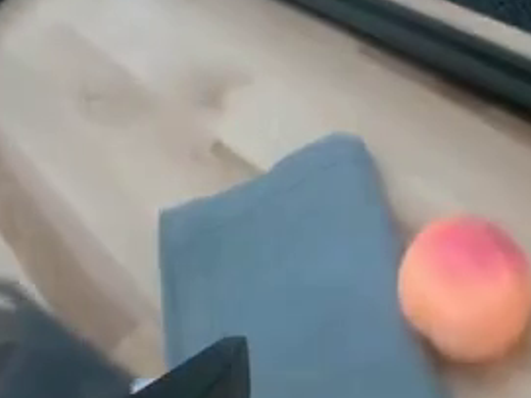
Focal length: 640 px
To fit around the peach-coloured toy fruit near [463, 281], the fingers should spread 5.2 centimetres.
